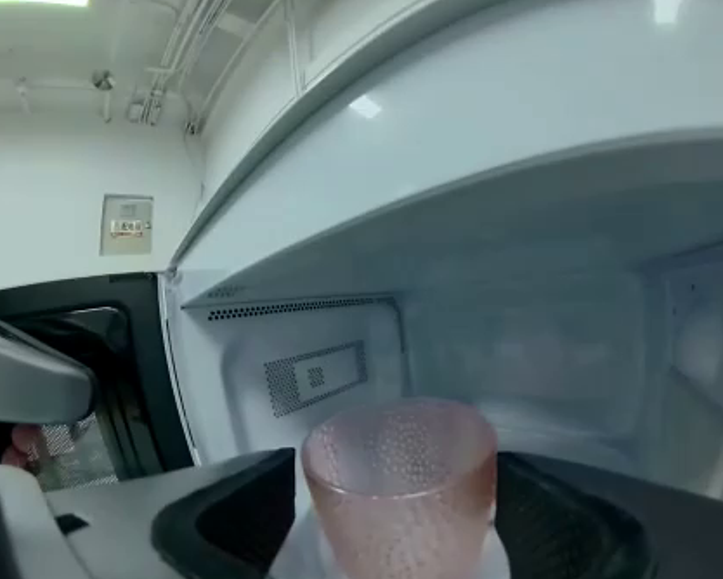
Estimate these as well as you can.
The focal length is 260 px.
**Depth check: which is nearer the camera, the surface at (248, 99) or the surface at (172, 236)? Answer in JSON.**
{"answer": "surface at (248, 99)"}

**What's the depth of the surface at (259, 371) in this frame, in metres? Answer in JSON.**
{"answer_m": 0.215}

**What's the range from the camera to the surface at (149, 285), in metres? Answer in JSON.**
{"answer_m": 0.159}

